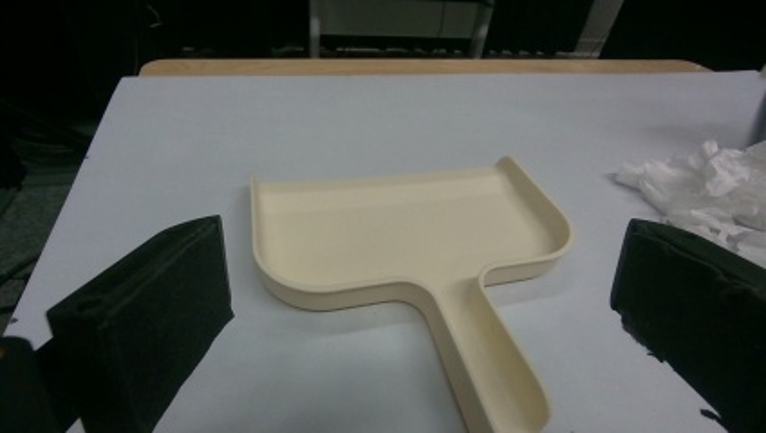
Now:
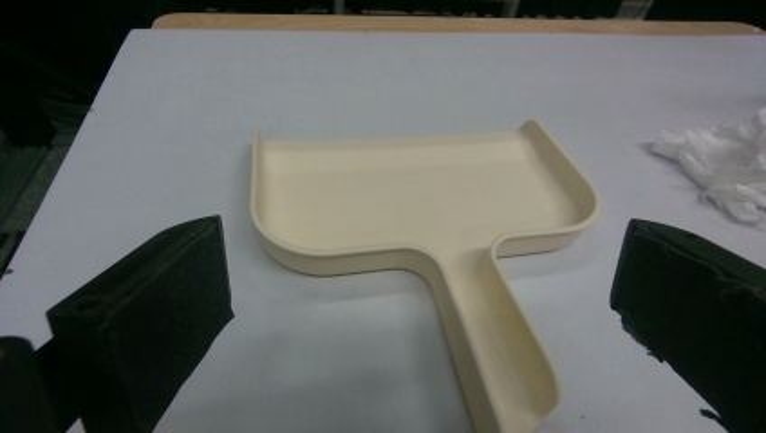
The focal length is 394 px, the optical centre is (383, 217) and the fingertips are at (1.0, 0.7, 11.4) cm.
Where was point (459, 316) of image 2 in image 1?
[454, 342]
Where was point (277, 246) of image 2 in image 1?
[279, 283]
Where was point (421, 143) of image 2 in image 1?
[407, 181]
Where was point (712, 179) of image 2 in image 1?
[670, 205]
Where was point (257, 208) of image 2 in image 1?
[258, 248]
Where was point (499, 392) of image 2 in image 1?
[495, 412]
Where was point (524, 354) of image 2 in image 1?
[516, 375]
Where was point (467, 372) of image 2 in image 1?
[464, 395]
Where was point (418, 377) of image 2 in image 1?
[417, 403]
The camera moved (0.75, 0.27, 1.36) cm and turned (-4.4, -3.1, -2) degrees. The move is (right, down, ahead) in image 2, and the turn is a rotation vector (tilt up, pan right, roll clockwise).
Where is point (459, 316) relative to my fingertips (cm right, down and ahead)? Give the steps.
Same point in image 1: (454, 342)
Lens distortion: small
With the camera's turn undone = (454, 342) rotated by (4.4, 3.1, 2) degrees = (471, 313)
Disparity in x = 471 - 459 = 12 px
Pixels from centre = 471 - 383 = 88 px
Depth = (focal length · move right - pixels from centre · move ahead) / disparity = (394 · 0.75 - 88 · 1.36) / 12 = (295.5 - 119.68) / 12 = 175.82 / 12 = 14.7 cm
Right of the camera = (x - centre x) · depth / focal length = (459 - 383) · 14.7 / 394 = 2.8 cm
Down from the camera = (y - centre y) · depth / focal length = (316 - 217) · 14.7 / 394 = 3.7 cm
Offset = (right, down, depth) - fingertips = (2.8, 3.7, 14.7) - (1.0, 0.7, 11.4) = (1.8, 3.0, 3.3) cm
Between the fingers? no
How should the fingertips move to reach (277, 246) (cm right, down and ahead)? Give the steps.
Same point in image 1: (279, 283)
Lens distortion: small
With the camera's turn undone = (279, 283) rotated by (4.4, 3.1, 2) degrees = (301, 248)
Disparity in x = 301 - 277 = 24 px
Pixels from centre = 301 - 383 = -82 px
Depth = (focal length · move right - pixels from centre · move ahead) / disparity = (394 · 0.75 - (-82) · 1.36) / 24 = (295.5 - (-111.52)) / 24 = 407.02 / 24 = 17.0 cm
Right of the camera = (x - centre x) · depth / focal length = (277 - 383) · 17.0 / 394 = -4.6 cm
Down from the camera = (y - centre y) · depth / focal length = (246 - 217) · 17.0 / 394 = 1.3 cm
Offset = (right, down, depth) - fingertips = (-4.6, 1.3, 17.0) - (1.0, 0.7, 11.4) = (-5.6, 0.6, 5.6) cm
Between the fingers? no
